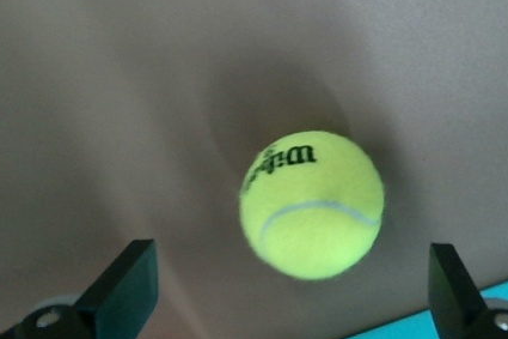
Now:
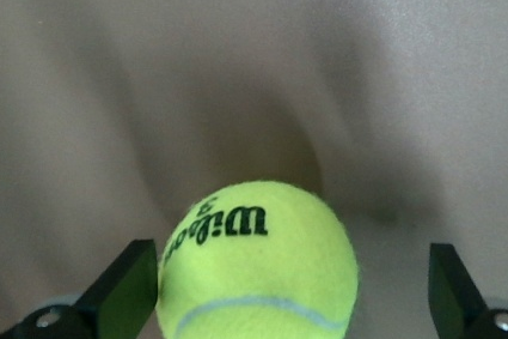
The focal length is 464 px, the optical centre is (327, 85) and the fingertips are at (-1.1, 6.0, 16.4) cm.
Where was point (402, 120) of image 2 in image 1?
[405, 78]
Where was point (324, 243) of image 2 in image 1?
[356, 166]
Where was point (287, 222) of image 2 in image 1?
[329, 153]
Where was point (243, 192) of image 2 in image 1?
[294, 138]
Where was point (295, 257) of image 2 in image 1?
[337, 174]
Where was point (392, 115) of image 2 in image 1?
[398, 75]
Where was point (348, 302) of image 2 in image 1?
[378, 206]
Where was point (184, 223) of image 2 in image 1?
[255, 164]
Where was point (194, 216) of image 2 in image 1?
[261, 158]
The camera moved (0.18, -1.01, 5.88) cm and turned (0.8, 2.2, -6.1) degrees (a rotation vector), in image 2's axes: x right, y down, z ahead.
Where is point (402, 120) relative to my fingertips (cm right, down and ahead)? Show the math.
In image 1: (405, 78)
Lens distortion: small
Corrected for the turn = (405, 78) rotated by (-0.8, -2.2, 6.1) degrees = (387, 92)
Shift in y = 92 − 120 = -28 px
Pixels from centre = 92 − 85 = 7 px
Depth = (focal length × move down − pixels from centre × move ahead) ÷ shift = (464 × (-1.01) − 7 × 5.88) ÷ (-28) = (-468.64 − 41.16) ÷ (-28) = -509.8 ÷ (-28) = 18.2 cm
Right of the camera = (x − centre x) × depth ÷ focal length = (402 − 327) × 18.2 ÷ 464 = 2.9 cm
Down from the camera = (y − centre y) × depth ÷ focal length = (120 − 85) × 18.2 ÷ 464 = 1.4 cm
From the fingertips = (right, down, depth) − fingertips = (2.9, 1.4, 18.2) − (-1.1, 6.0, 16.4) = (4.0, -4.6, 1.8) cm
Between the fingers? no
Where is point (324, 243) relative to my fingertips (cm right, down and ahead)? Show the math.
In image 1: (356, 166)
Lens distortion: small
Corrected for the turn = (356, 166) rotated by (-0.8, -2.2, 6.1) degrees = (329, 174)
Shift in y = 174 − 243 = -69 px
Pixels from centre = 174 − 85 = 89 px
Depth = (focal length × move down − pixels from centre × move ahead) ÷ shift = (464 × (-1.01) − 89 × 5.88) ÷ (-69) = (-468.64 − 523.32) ÷ (-69) = -991.96 ÷ (-69) = 14.4 cm
Right of the camera = (x − centre x) × depth ÷ focal length = (324 − 327) × 14.4 ÷ 464 = -0.1 cm
Down from the camera = (y − centre y) × depth ÷ focal length = (243 − 85) × 14.4 ÷ 464 = 4.9 cm
From the fingertips = (right, down, depth) − fingertips = (-0.1, 4.9, 14.4) − (-1.1, 6.0, 16.4) = (1.0, -1.1, -2.0) cm
Between the fingers? maybe
